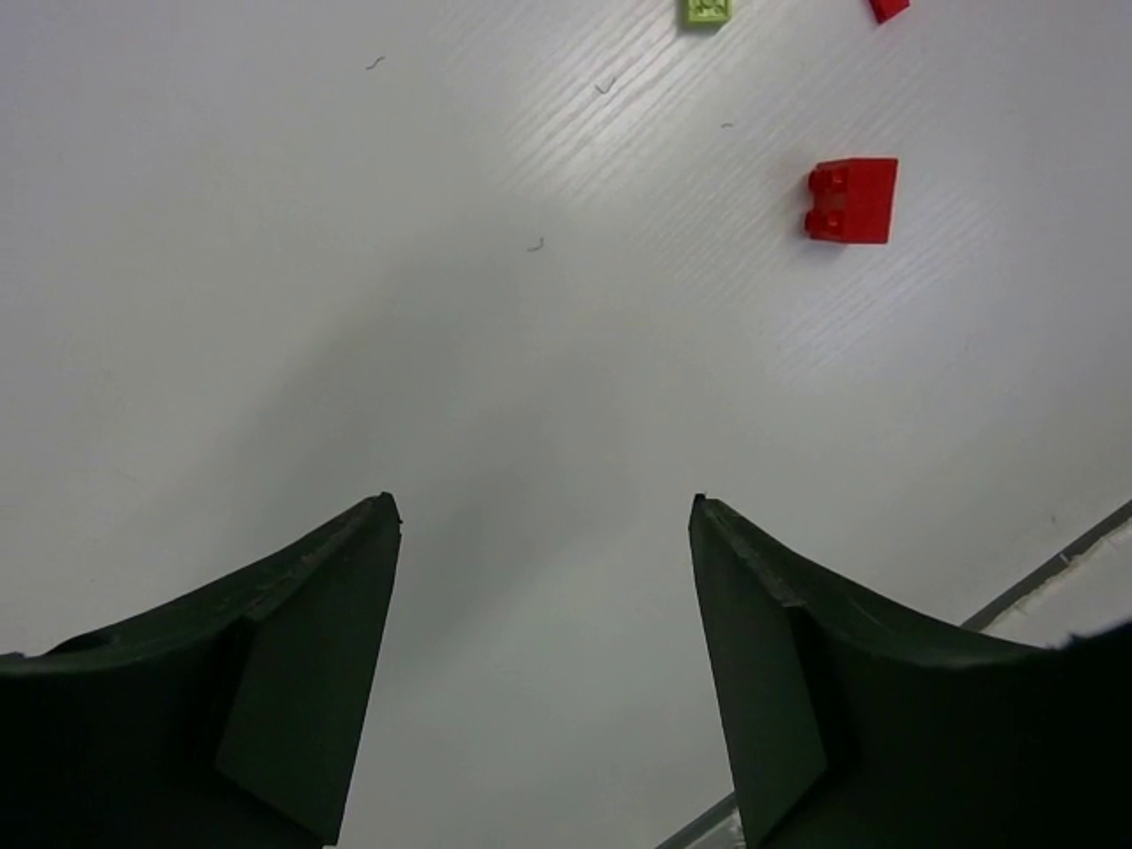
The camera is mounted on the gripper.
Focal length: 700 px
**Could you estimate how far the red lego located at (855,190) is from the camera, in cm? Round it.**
26 cm

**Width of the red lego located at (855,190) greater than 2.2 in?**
no

